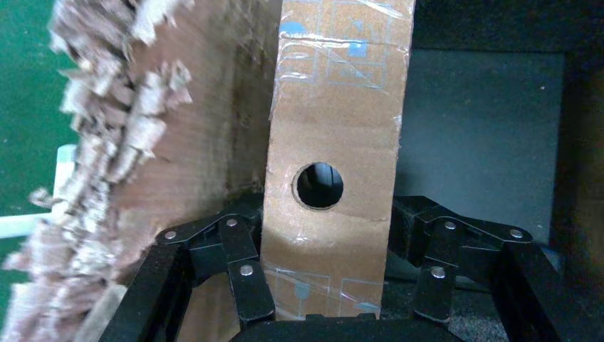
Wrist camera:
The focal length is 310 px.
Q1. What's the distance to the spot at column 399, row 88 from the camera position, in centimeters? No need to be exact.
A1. It's roughly 11 centimeters from the lens.

